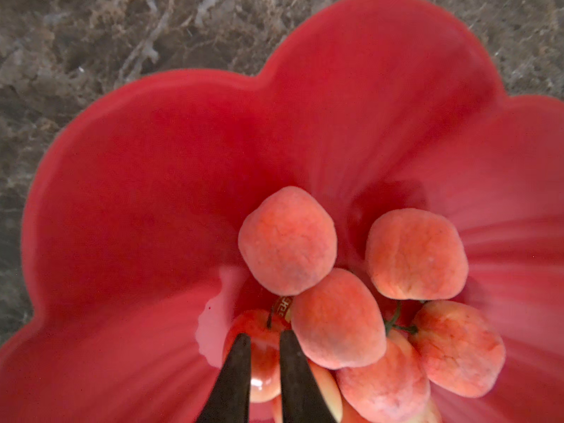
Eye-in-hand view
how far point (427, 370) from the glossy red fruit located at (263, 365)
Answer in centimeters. About 8.4 centimeters.
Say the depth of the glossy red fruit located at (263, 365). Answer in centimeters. Roughly 10.7 centimeters from the viewpoint.
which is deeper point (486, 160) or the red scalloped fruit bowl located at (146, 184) My answer is point (486, 160).
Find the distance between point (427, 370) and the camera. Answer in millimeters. Looks like 126 millimeters.
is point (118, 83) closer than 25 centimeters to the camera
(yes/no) yes
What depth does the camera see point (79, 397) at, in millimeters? Close to 83 millimeters.
